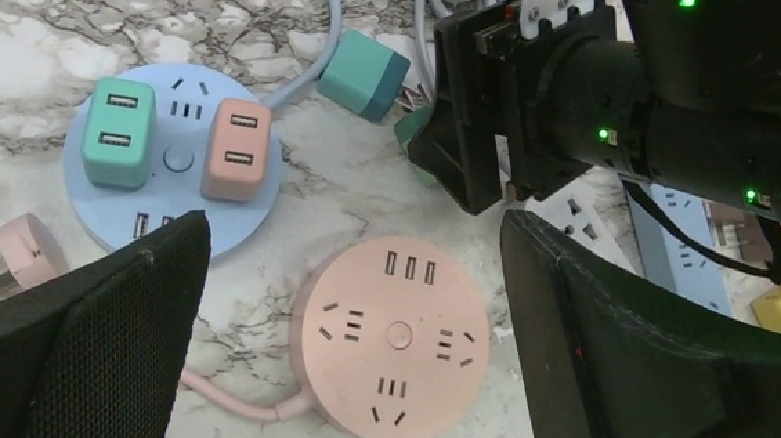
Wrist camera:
Question: If the pink round socket hub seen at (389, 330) were turned to face toward the round light-blue power socket, which way would it face in the image, left or right?
Answer: left

Question: Which answer, right or left, is the mistaken side of the gripper where the round light-blue power socket sits in the camera view?
Answer: right

Question: In a swap of the teal charger cube seen at (120, 119) and the pink round socket hub, is the pink round socket hub's trip across the image toward the left or right?
Answer: left

Question: If pixel rows were numbered from the bottom of the photo upward, which of the pink round socket hub or the round light-blue power socket would sit on a higher-numbered row?
Answer: the round light-blue power socket

